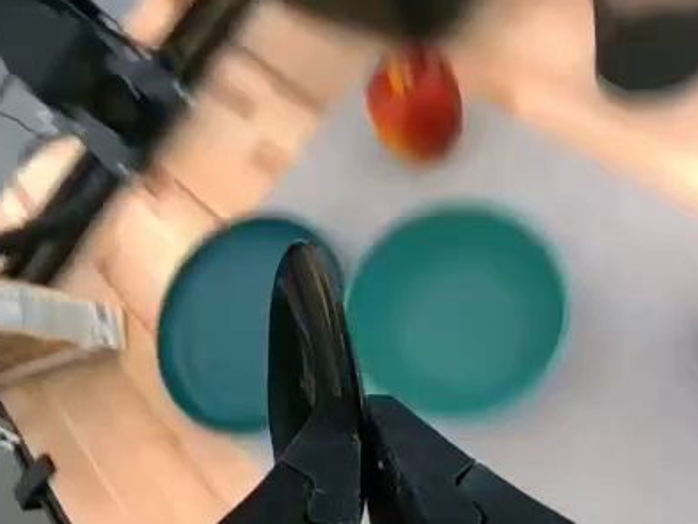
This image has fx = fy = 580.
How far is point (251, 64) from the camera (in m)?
0.617
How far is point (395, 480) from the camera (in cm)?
7.5
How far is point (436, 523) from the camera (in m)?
0.060
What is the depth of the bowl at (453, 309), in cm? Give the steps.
True size ≈ 14.4 cm
Opposite edges: (458, 205), (458, 414)
Size in the image = 414 - 205 = 209 px
Depth = focal length × true size / size in the image = 580 × 14.4 / 209 = 40.0 cm
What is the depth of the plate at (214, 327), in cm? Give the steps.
True size ≈ 19.4 cm
Opposite edges: (193, 419), (267, 217)
Size in the image = √((267 - 193)² + (419 - 217)²) = 215 px
Depth = focal length × true size / size in the image = 580 × 19.4 / 215 = 52.3 cm
